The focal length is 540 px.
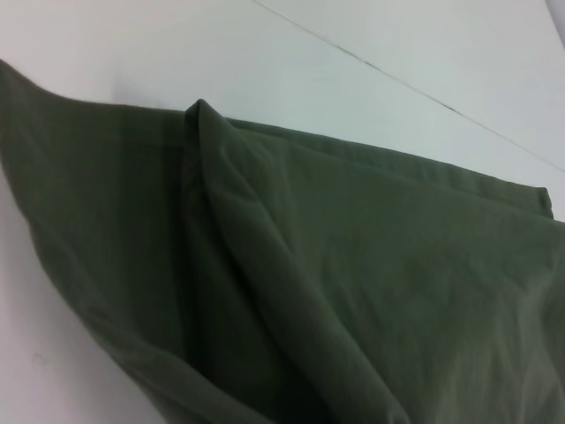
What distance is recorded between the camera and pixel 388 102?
415 mm

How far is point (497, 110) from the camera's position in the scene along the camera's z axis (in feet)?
1.85

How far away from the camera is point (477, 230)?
420mm

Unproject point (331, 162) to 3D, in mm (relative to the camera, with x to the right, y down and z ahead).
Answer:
(34, -32, 331)

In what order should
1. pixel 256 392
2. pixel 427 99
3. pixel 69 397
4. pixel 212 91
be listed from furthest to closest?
pixel 427 99 > pixel 212 91 > pixel 256 392 > pixel 69 397

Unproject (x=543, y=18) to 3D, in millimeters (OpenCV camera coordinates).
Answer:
(432, -320, 879)

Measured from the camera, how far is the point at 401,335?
307 millimetres

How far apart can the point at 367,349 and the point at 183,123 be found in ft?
0.49

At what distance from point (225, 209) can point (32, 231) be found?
80 millimetres

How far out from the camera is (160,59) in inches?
10.66

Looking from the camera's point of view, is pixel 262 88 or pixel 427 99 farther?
pixel 427 99

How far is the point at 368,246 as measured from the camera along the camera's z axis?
12.71 inches

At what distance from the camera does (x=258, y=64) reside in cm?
32.3

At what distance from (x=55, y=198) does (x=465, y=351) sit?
26.0 centimetres

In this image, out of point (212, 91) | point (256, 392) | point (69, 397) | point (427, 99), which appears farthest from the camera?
point (427, 99)

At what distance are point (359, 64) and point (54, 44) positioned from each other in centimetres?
23.8

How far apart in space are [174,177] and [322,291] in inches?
3.82

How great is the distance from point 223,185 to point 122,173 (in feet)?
0.15

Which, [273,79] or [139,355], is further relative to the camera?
[273,79]

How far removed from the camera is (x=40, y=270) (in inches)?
7.61

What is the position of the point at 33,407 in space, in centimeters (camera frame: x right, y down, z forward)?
(-7.8, 6.2, 17.5)

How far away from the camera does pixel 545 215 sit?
0.53 m

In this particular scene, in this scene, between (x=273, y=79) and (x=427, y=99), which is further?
(x=427, y=99)
